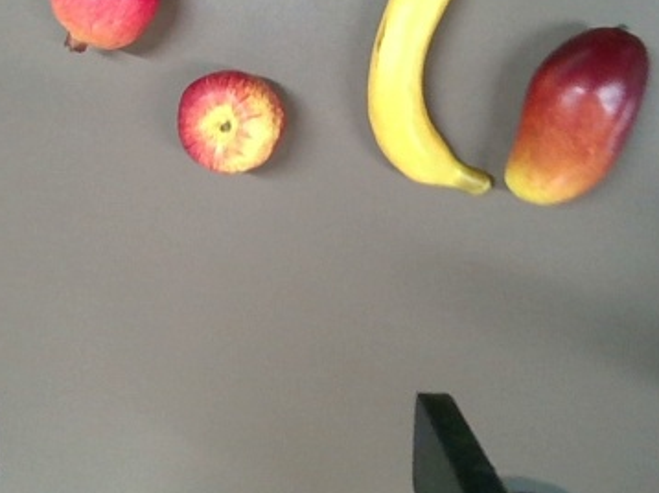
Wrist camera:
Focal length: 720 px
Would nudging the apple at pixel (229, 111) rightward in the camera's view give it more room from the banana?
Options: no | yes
no
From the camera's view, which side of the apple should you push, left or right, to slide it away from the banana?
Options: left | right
right
